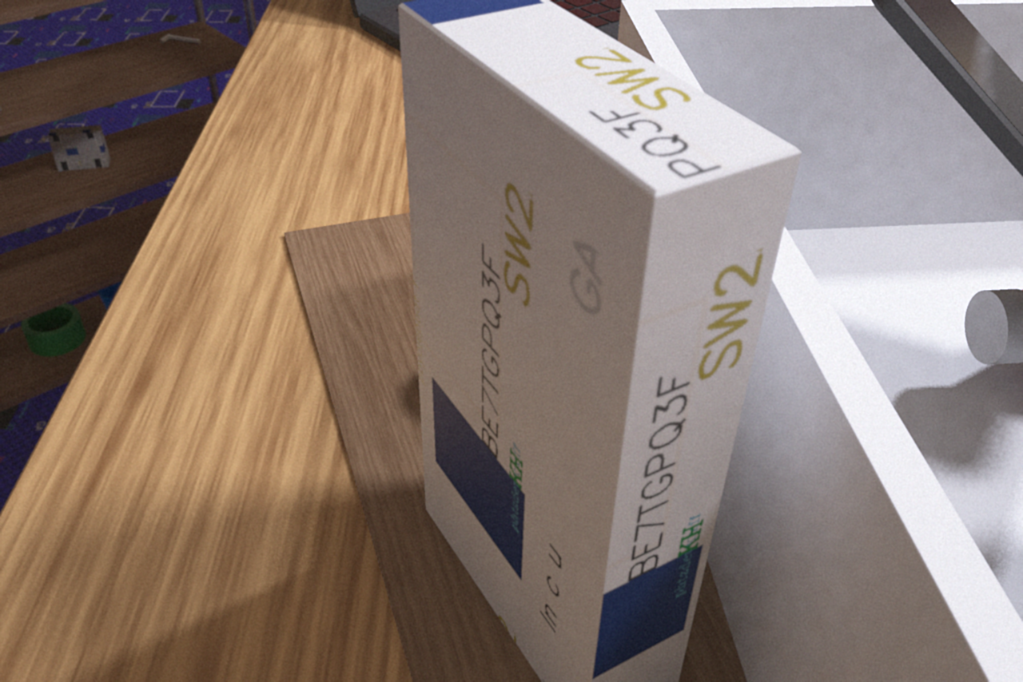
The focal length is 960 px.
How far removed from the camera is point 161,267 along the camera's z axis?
472 millimetres

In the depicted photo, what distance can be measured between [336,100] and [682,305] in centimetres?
48.0

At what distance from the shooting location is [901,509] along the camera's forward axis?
0.652 feet

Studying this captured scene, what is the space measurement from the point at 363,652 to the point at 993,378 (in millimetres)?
286

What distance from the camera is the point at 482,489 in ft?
0.955

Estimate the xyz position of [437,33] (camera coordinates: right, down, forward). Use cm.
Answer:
(-1.7, -7.1, 22.1)

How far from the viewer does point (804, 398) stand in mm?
244

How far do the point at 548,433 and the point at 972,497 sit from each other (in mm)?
206

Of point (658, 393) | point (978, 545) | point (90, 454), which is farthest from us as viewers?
point (90, 454)

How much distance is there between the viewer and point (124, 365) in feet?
1.361

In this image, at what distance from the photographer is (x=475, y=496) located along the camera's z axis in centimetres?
29.8

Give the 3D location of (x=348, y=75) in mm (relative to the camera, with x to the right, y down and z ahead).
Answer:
(-110, -179, 650)

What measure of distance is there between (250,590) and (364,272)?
0.185 meters

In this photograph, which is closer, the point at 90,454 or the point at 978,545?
the point at 978,545

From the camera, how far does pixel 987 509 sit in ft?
1.161

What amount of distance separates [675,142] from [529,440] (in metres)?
0.096

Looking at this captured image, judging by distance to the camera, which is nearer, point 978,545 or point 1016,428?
point 978,545

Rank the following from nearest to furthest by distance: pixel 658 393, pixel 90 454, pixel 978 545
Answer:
pixel 658 393 → pixel 978 545 → pixel 90 454

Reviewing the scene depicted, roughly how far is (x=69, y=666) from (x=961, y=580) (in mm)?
260

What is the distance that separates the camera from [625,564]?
23.5 centimetres

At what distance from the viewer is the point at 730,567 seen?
312mm

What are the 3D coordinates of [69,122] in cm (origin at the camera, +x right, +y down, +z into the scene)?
(-113.7, -56.3, 248.1)

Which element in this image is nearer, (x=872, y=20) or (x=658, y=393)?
(x=658, y=393)
